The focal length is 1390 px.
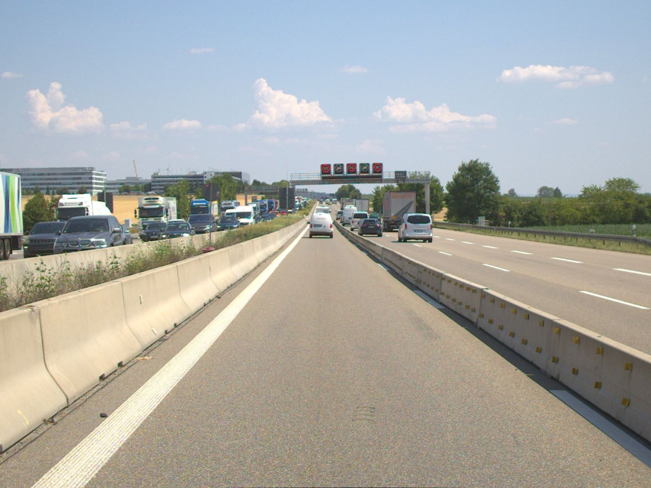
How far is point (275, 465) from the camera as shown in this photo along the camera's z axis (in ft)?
28.5

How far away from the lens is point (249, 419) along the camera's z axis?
1066 cm

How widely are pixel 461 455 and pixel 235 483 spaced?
5.68ft

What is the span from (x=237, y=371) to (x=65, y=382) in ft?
10.7

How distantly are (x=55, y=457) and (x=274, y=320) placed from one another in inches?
471

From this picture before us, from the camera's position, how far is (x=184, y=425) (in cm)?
1030

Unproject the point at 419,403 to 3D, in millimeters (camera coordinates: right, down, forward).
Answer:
(785, 1327, 11646)

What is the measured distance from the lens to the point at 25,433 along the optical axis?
9.25m

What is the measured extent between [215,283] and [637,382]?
1594cm

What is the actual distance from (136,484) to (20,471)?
80cm

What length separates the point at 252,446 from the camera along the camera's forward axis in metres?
9.39

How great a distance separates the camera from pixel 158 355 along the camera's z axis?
15.4 meters

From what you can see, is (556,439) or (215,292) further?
(215,292)

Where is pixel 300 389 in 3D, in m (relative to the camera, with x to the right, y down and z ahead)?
(-0.23, 1.29, 12.44)

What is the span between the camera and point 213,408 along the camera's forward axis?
11262mm

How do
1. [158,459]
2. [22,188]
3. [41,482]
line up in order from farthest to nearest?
[22,188] → [158,459] → [41,482]

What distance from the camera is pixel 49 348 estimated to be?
35.9 ft

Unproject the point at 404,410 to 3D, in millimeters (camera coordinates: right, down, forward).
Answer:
(630, 1326, 11152)

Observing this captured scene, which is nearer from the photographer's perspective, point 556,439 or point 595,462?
point 595,462

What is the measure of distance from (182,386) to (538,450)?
4.34m

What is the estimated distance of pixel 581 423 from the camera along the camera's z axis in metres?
10.5

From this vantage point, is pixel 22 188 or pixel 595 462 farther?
pixel 22 188

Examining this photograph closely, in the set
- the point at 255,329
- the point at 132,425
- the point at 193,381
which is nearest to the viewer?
the point at 132,425
